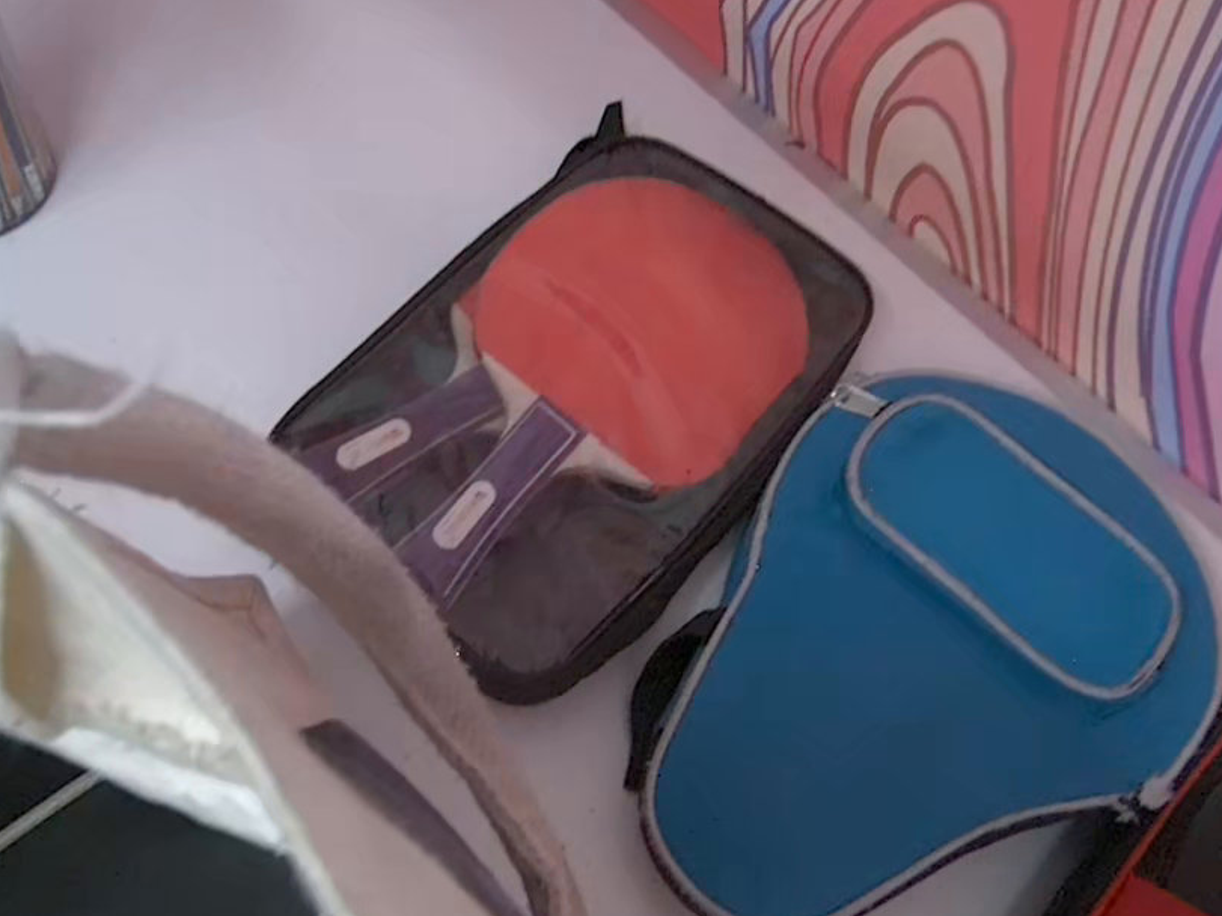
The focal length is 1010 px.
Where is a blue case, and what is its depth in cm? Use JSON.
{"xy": [954, 680], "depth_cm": 41.8}
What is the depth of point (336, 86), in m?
0.557
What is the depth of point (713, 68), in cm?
63.2
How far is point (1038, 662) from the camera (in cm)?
41.7
